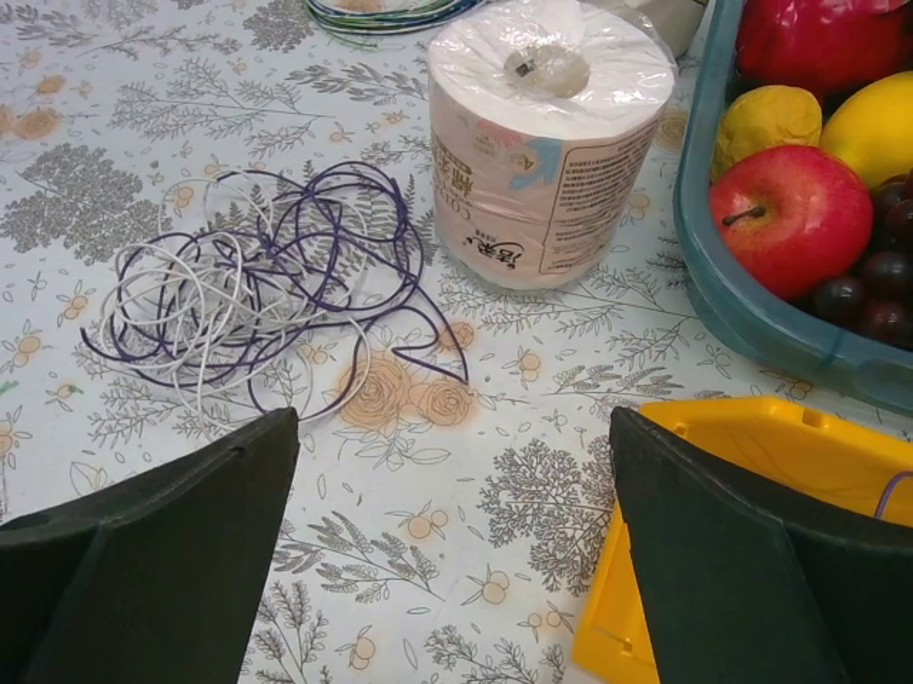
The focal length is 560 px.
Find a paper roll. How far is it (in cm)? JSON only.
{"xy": [552, 91], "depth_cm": 24.7}
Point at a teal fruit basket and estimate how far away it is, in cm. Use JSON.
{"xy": [765, 328], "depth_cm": 22.7}
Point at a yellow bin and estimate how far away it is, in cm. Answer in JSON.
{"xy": [838, 462], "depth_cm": 22.3}
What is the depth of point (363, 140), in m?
0.383
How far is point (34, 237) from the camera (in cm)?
36.5
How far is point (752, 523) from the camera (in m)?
0.077
